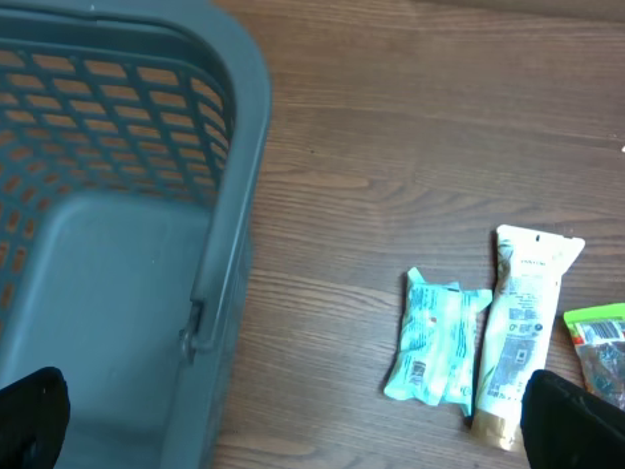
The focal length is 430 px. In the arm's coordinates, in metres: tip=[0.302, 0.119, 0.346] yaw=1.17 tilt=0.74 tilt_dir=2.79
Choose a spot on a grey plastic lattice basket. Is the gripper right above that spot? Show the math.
Grey plastic lattice basket: at (68, 113)
Going straight down, the gripper lands at: (304, 374)
Error right in the image ≈ -0.174 m
Error up in the image ≈ 0.187 m
Image right, in the arm's axes = (cos(yaw), sin(yaw)) = (cos(1.17), sin(1.17)) = (0.390, 0.921)
Image up, in the arm's axes = (-sin(yaw), cos(yaw)) = (-0.921, 0.390)
Move = error right × image right + error up × image up = -0.174 × (0.390, 0.921) + 0.187 × (-0.921, 0.390) = (-0.240, -0.087) m
Target = tip + move = (0.302, 0.119) + (-0.240, -0.087) = (0.062, 0.032) m
Distance to move = √((-0.240)² + (-0.087)²) = 0.255 m
Lined up (within 0.02 m)? 0.255 ≥ 0.02, so no
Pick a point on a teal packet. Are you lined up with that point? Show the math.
Teal packet: at (430, 377)
Going straight down, the gripper lands at: (304, 374)
Error right in the image ≈ 0.118 m
Error up in the image ≈ -0.003 m
Image right, in the arm's axes = (cos(yaw), sin(yaw)) = (cos(1.17), sin(1.17)) = (0.390, 0.921)
Image up, in the arm's axes = (-sin(yaw), cos(yaw)) = (-0.921, 0.390)
Move = error right × image right + error up × image up = 0.118 × (0.390, 0.921) + (-0.003) × (-0.921, 0.390) = (0.049, 0.108) m
Target = tip + move = (0.302, 0.119) + (0.049, 0.108) = (0.351, 0.227) m
Distance to move = √(0.049² + 0.108²) = 0.119 m
Lined up (within 0.02 m)? 0.119 ≥ 0.02, so no
